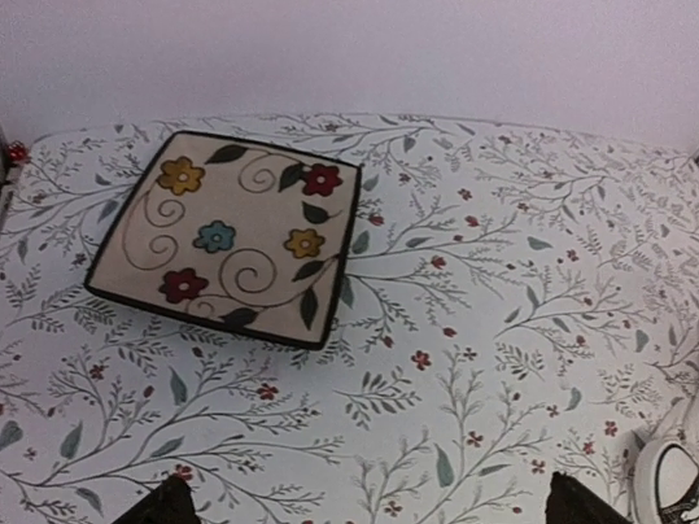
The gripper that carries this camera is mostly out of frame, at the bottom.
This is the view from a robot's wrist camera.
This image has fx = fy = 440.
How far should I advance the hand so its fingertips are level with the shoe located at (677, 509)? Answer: 4.5 inches or so.
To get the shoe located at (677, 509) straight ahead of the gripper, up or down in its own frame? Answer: Move the gripper down.
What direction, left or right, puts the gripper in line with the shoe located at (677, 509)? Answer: Right, I think.
